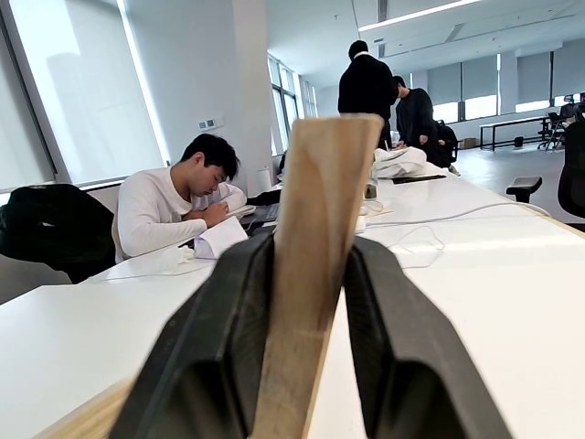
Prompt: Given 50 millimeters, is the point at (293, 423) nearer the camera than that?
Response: no

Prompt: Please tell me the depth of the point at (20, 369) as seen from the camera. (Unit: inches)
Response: 14.8 inches

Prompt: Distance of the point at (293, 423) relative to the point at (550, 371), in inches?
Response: 10.5 inches

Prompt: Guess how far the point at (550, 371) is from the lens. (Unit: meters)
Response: 0.234 meters

